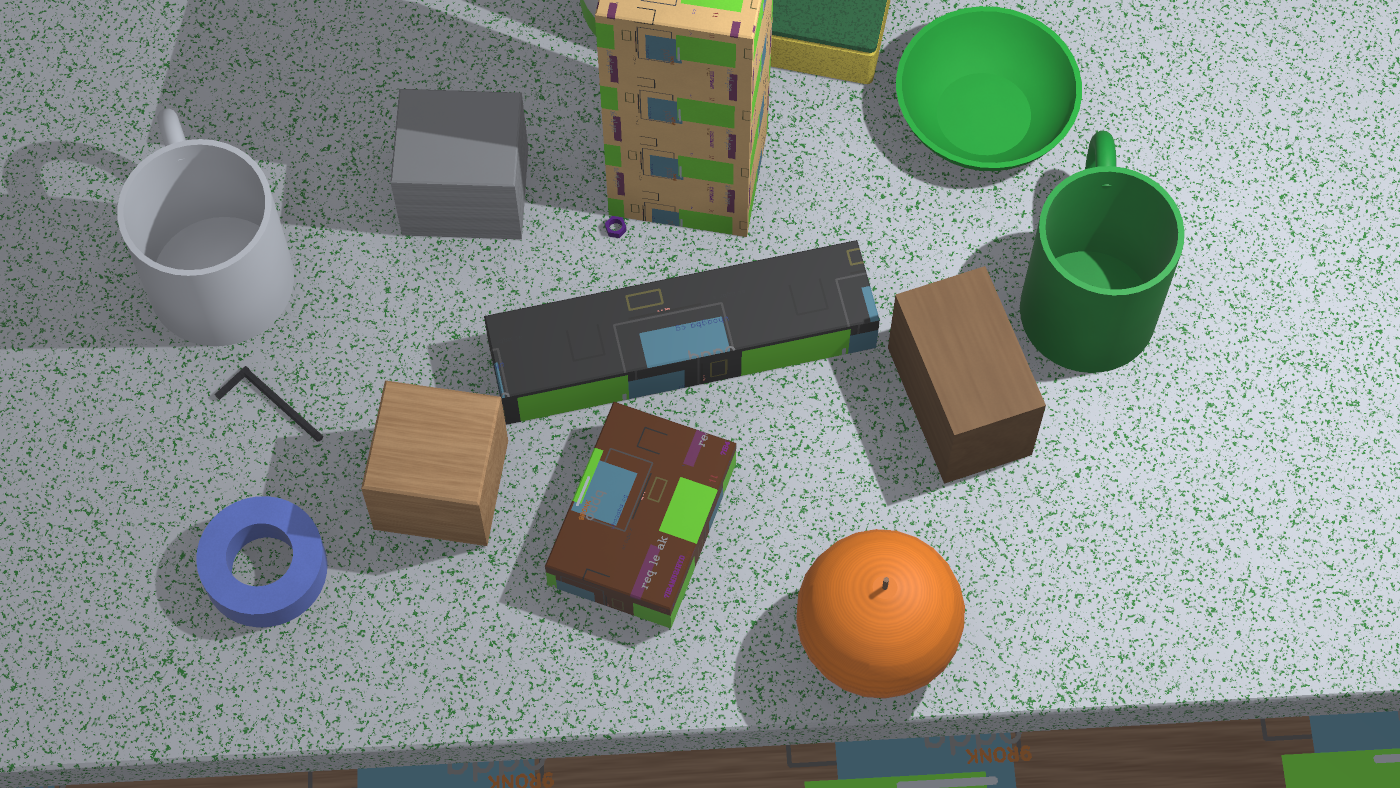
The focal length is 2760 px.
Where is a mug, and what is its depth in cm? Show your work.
Position in the image: (1102, 250)
Endpoints: (1064, 367), (1133, 170)
Size in the image = √((1133 - 1064)² + (367 - 170)²) = 209 px
Physical size ≈ 10.7 cm
Depth = focal length · physical size / size in the image = 2760 · 10.7 / 209 = 141.3 cm
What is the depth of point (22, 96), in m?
1.436
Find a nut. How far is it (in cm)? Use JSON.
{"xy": [614, 221], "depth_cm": 140.3}
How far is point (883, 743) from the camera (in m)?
1.978
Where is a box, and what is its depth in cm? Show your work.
Position in the image: (460, 163)
Endpoints: (456, 236), (461, 91)
Size in the image = √((461 - 456)² + (236 - 91)²) = 145 px
Physical size ≈ 7.5 cm
Depth = focal length · physical size / size in the image = 2760 · 7.5 / 145 = 142.8 cm
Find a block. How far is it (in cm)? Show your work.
Position in the image: (435, 463)
Endpoints: (424, 536), (445, 389)
Size in the image = √((445 - 424)² + (536 - 389)²) = 148 px
Physical size ≈ 7.3 cm
Depth = focal length · physical size / size in the image = 2760 · 7.3 / 148 = 136.1 cm
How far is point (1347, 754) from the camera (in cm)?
197.4
